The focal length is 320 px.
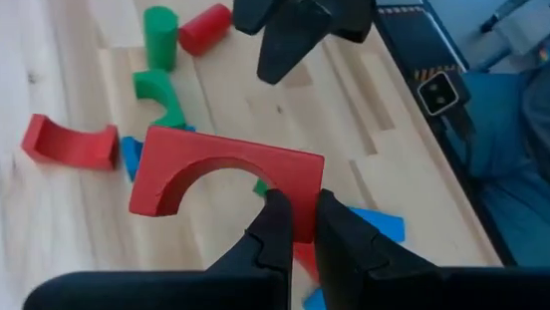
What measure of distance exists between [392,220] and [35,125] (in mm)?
323

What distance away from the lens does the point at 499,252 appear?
37.2cm

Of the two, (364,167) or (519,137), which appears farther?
(519,137)

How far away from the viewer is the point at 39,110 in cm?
27.3

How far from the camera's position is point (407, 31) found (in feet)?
5.93

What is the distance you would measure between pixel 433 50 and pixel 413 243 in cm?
179.3

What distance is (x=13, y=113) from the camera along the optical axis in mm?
265

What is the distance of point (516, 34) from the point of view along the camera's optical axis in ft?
2.35

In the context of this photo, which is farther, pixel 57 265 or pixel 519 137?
pixel 519 137

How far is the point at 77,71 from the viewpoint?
0.975 feet

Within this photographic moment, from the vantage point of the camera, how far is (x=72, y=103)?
28.4 cm

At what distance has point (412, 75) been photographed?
1.454 feet

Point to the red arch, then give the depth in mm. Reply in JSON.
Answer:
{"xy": [225, 148], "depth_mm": 107}

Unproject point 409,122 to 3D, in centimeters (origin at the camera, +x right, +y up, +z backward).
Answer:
(16.9, 4.2, -40.9)

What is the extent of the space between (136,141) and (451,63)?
1.98 m

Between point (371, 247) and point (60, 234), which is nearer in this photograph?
point (371, 247)

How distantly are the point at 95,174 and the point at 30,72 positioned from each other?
11.5 cm

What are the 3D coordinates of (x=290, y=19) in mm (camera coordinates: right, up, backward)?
(9, 76, -179)
